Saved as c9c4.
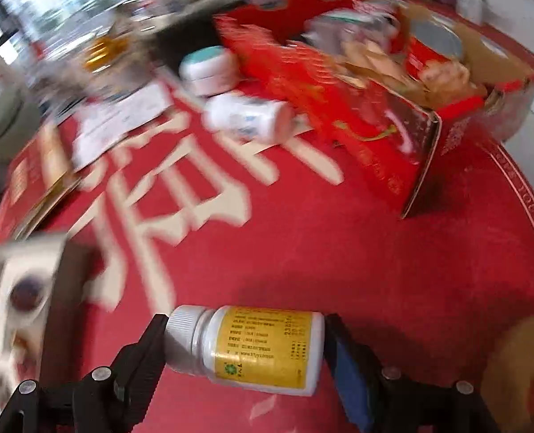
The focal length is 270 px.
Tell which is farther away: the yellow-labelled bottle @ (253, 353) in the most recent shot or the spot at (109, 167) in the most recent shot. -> the spot at (109, 167) in the most recent shot
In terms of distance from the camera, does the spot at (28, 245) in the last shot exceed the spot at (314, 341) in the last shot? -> yes
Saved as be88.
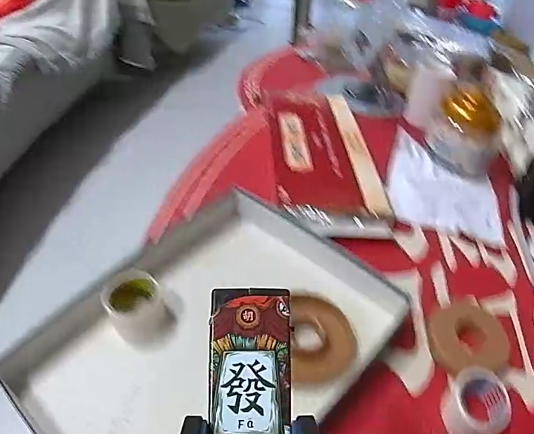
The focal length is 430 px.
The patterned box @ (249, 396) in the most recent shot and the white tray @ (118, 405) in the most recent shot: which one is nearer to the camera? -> the patterned box
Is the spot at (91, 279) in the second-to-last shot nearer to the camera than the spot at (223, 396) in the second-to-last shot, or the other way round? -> the spot at (223, 396) in the second-to-last shot
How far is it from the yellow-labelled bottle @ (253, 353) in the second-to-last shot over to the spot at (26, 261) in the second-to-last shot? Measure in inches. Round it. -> 10 in
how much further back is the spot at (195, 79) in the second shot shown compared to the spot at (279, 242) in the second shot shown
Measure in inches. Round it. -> 52 in
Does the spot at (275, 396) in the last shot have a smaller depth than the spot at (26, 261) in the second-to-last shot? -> yes
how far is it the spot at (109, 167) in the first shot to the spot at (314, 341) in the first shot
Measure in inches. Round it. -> 12 in
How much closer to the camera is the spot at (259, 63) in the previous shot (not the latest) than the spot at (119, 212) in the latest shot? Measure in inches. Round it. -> 34 in
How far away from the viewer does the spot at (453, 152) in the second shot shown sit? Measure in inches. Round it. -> 21 in
